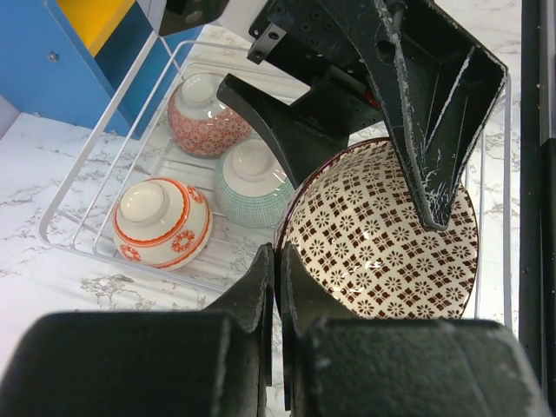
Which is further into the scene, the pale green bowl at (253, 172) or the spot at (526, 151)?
The spot at (526, 151).
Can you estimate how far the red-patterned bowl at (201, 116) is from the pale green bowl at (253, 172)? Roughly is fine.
11 centimetres.
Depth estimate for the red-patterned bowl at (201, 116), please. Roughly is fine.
40 centimetres.
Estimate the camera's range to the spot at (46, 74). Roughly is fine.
39 centimetres.
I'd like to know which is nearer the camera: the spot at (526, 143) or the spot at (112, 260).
The spot at (112, 260).
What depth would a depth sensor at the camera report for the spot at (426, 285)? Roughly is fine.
19 centimetres.
